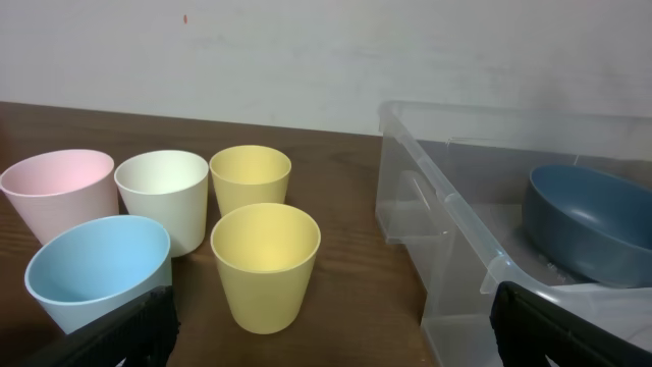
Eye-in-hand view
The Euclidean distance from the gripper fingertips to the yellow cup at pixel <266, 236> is 0.185 m.
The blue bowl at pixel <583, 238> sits 0.348 m from the gripper's fingertips.
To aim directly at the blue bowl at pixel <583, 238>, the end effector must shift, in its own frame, down.
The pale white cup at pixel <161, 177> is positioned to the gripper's left.
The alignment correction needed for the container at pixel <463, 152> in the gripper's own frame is 0.166 m to the right and 0.072 m down.
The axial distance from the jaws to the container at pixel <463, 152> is 0.313 m.
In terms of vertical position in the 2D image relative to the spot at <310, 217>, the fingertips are further down.
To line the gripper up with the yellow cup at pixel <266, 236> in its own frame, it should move 0.051 m to the left and 0.086 m down.
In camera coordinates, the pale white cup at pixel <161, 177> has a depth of 0.325 m.
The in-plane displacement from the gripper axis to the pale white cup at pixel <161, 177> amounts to 0.164 m to the left and 0.065 m down.
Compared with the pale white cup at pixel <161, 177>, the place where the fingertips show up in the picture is lower.
